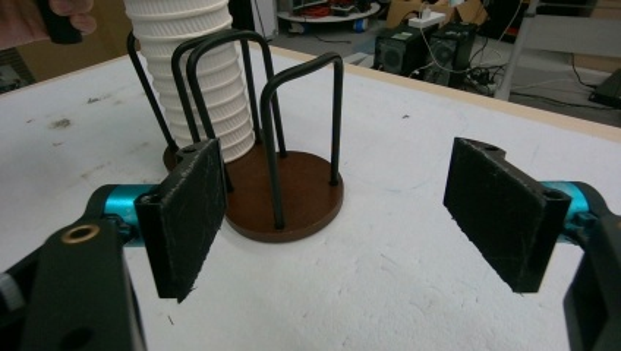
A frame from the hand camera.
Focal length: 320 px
- camera proximity the holder at (303, 185) vs point (549, 107): The holder at (303, 185).
- camera proximity point (230, 228) vs point (355, 144): Point (230, 228).
- camera proximity point (320, 18) vs point (158, 303): Point (158, 303).
- camera proximity point (98, 221) vs point (129, 82): Point (98, 221).
